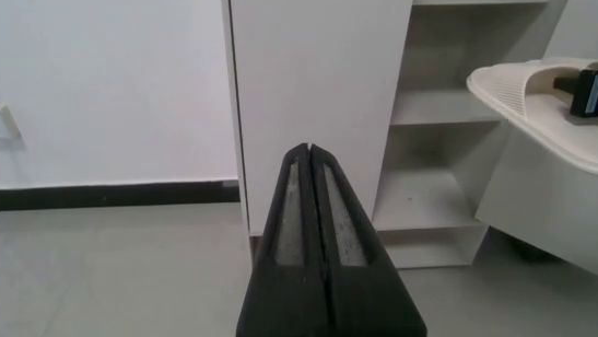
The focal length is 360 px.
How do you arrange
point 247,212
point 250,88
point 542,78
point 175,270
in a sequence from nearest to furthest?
point 542,78, point 250,88, point 247,212, point 175,270

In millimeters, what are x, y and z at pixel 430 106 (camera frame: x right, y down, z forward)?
(248, -118, 697)

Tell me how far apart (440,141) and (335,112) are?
0.461 m

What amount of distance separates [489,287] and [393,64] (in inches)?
23.23

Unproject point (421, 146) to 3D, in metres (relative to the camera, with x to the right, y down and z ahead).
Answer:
(0.311, -0.058, 0.933)

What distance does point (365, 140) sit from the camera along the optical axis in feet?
1.981

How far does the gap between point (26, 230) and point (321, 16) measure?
894mm

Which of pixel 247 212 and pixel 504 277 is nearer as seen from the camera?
pixel 247 212

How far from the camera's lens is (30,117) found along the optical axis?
2.558ft

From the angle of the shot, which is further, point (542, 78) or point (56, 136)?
point (56, 136)

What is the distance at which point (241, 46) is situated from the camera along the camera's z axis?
48.3 centimetres

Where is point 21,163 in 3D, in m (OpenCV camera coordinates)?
(-0.691, -0.012, 0.840)

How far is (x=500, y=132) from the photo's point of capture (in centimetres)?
67.3

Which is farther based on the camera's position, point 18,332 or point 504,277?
point 504,277

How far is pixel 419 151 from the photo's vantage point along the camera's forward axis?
0.927m

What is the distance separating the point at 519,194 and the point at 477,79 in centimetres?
34.3

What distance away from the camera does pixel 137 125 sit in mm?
819

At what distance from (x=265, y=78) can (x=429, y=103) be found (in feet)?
1.175

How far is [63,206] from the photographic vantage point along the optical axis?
906 millimetres

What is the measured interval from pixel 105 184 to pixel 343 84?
691mm

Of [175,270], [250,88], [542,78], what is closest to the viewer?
[542,78]

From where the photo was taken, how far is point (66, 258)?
0.807m

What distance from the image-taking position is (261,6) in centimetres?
45.8
